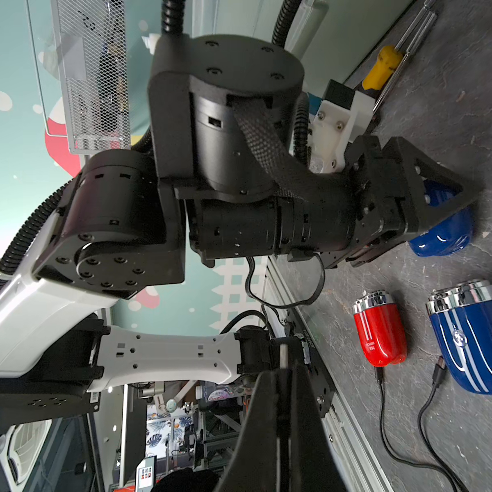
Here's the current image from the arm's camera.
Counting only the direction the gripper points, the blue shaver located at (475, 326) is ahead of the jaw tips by 3.3in.
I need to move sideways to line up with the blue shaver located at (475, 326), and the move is 5.3in right.
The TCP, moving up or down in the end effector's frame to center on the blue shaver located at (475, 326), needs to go 1.9in down.
